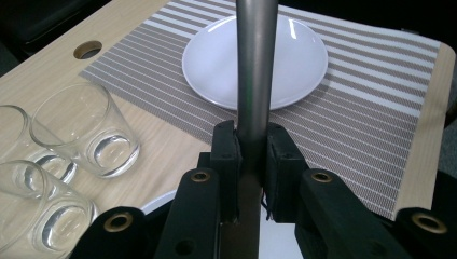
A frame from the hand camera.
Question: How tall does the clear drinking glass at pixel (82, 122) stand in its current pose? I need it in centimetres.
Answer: It's 8.3 cm tall.

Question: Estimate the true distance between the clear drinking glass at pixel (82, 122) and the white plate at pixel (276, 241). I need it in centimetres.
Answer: That's roughly 24.8 cm.

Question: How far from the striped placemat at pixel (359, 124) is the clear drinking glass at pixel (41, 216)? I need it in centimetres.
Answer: approx 31.6 cm

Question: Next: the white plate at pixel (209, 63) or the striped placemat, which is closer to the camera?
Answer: The striped placemat is the nearer one.

